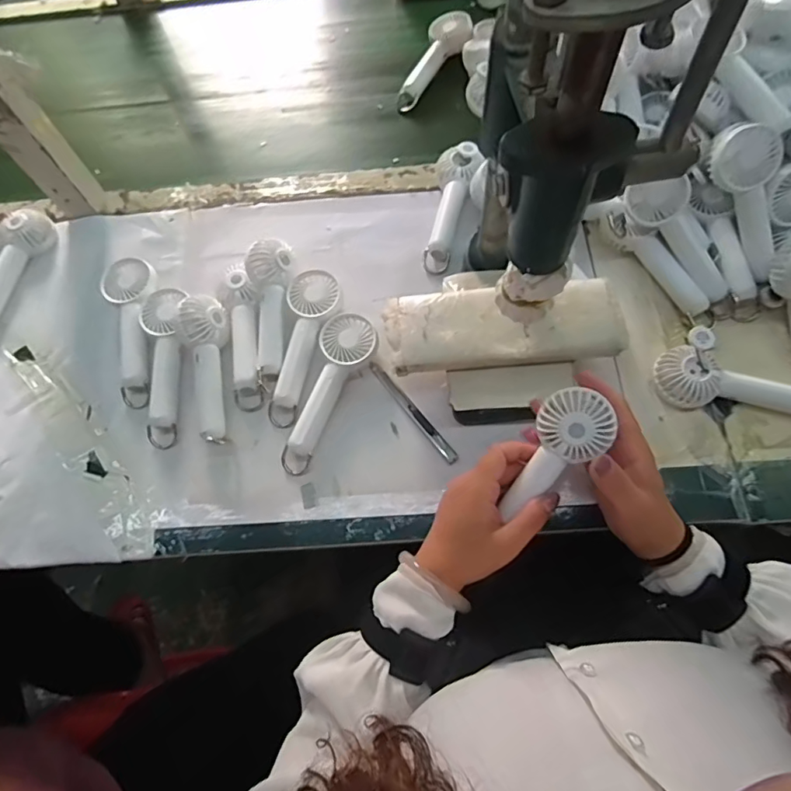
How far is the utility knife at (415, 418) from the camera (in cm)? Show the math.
Opposite edges: (371, 362), (455, 463)
True size across the view: about 12.9 cm
Apparent size = sqrt((455 - 371)^2 + (463 - 362)^2) = 131 px
Focal length: about 500 px
Distance from the camera = focal length * true size / apparent size = 500 * 12.9 / 131 = 49.2 cm
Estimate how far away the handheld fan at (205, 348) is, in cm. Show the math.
Opposite edges: (203, 294), (203, 439)
True size across the view: about 14.3 cm
Apparent size = 439 - 294 = 145 px
Distance from the camera = focal length * true size / apparent size = 500 * 14.3 / 145 = 49.3 cm
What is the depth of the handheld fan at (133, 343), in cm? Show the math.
Opposite edges: (136, 258), (127, 406)
True size across the view: about 15.7 cm
Apparent size = sqrt((136 - 127)^2 + (406 - 258)^2) = 148 px
Distance from the camera = focal length * true size / apparent size = 500 * 15.7 / 148 = 53.0 cm
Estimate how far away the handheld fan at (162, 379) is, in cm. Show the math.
Opposite edges: (166, 288), (155, 448)
True size across the view: about 16.2 cm
Apparent size = sqrt((166 - 155)^2 + (448 - 288)^2) = 160 px
Distance from the camera = focal length * true size / apparent size = 500 * 16.2 / 160 = 50.6 cm
